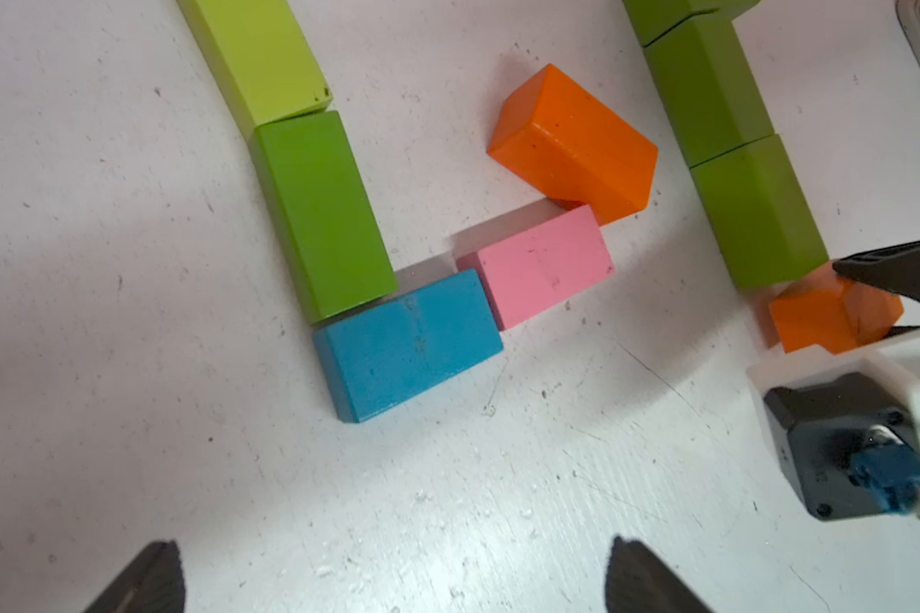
The distance separating the blue block at (407, 340) from the fingertips is 9.1 centimeters.
